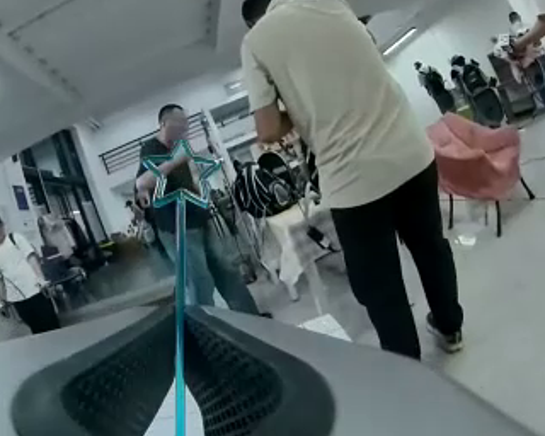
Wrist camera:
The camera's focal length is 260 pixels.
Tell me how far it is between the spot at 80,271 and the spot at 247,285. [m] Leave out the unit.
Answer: 3.13
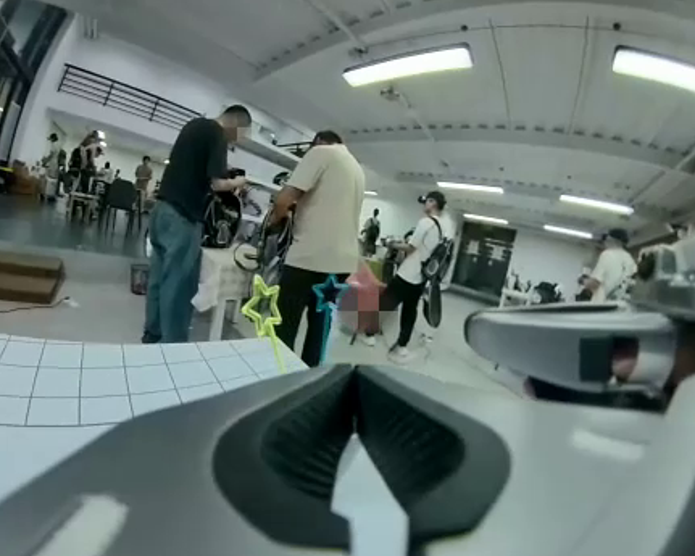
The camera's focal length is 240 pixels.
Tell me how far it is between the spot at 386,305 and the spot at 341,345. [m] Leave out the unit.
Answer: 0.63
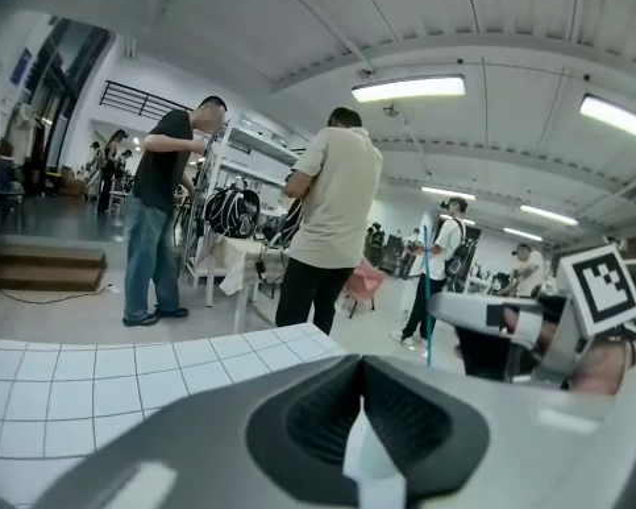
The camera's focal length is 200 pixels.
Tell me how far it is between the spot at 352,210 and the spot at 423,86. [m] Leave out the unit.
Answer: 1.53
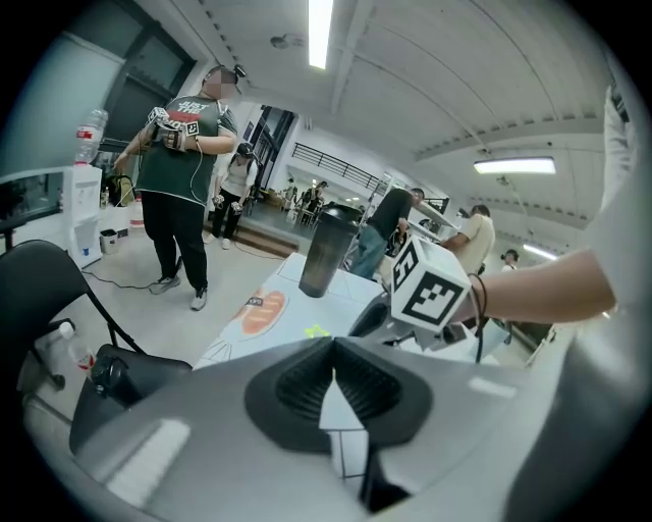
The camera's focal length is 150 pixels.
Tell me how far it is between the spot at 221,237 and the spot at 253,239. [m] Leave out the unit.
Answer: 0.53
